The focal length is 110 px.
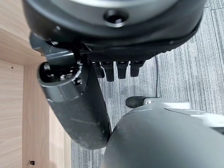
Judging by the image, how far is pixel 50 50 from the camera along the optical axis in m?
0.06

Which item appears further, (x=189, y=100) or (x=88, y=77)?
(x=189, y=100)

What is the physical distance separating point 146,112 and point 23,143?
0.88 m

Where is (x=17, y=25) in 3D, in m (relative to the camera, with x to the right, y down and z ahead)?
(-0.313, -0.210, 0.350)

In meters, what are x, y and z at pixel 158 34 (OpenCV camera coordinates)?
(0.023, -0.026, 0.053)

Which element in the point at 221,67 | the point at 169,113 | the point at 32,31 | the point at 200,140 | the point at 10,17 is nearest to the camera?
the point at 32,31

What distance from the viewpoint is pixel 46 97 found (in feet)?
0.21

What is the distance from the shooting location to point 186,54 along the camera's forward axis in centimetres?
53.4

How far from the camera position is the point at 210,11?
0.52m

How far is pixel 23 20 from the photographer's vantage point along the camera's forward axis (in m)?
0.34

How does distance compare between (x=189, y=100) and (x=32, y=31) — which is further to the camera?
(x=189, y=100)

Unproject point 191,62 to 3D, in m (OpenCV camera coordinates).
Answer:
(0.398, -0.126, 0.526)

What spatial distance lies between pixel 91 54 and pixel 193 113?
139mm

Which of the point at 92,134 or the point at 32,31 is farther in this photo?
the point at 92,134

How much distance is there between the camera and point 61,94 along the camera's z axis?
6.3 cm

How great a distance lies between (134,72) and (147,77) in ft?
1.51

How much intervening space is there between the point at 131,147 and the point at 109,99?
53.8cm

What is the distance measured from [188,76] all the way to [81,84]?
0.62 meters

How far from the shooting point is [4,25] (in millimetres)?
336

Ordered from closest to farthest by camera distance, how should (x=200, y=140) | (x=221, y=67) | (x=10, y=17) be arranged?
(x=200, y=140)
(x=10, y=17)
(x=221, y=67)

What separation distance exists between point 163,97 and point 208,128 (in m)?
0.50

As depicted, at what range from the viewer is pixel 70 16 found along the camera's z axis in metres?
0.05

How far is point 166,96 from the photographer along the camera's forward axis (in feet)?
1.81
